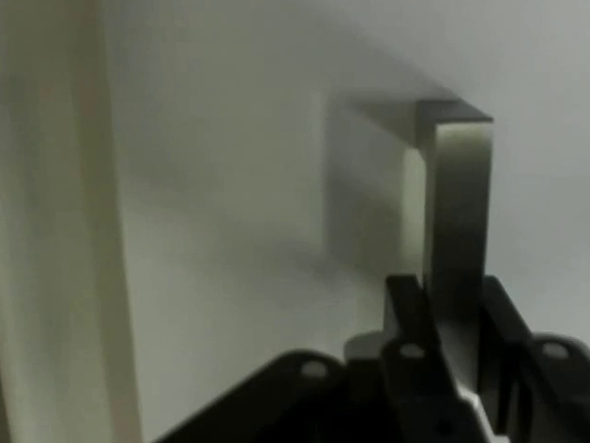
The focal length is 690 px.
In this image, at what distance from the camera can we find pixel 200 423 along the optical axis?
10.4 cm

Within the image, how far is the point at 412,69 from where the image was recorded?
0.577ft

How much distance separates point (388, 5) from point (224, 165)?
58 mm

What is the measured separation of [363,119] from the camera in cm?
17.9

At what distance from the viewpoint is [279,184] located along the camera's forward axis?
0.184m

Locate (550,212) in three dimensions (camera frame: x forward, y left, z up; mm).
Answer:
(184, -69, 2)

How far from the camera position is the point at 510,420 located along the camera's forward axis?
0.130 meters

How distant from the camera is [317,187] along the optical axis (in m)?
0.184

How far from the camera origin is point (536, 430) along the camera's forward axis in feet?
0.376

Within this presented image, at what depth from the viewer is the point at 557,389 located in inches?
4.39

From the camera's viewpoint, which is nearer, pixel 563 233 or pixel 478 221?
pixel 478 221

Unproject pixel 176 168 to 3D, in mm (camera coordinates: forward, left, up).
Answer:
(184, 31, 14)

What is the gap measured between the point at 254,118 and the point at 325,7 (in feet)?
0.108

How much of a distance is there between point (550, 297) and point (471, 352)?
49 mm

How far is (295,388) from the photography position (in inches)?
4.46

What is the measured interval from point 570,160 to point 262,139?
0.268 ft

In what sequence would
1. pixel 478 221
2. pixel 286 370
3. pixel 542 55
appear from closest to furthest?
1. pixel 286 370
2. pixel 478 221
3. pixel 542 55

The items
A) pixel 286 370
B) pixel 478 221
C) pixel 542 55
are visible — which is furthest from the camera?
pixel 542 55

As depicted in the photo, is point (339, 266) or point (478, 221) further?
point (339, 266)

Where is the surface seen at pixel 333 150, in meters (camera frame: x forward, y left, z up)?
(0.182, -0.010, 0.019)

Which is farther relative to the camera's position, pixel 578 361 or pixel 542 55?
pixel 542 55

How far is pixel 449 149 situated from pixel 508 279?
0.193 ft
